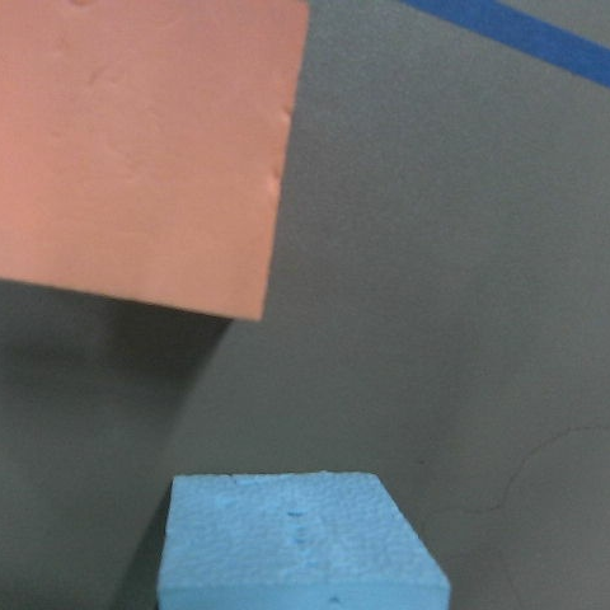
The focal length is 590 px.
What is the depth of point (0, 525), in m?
0.170
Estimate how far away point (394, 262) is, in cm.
16.8
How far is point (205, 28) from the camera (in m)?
0.107
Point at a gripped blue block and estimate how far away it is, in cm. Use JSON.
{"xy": [314, 540], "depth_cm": 13.1}
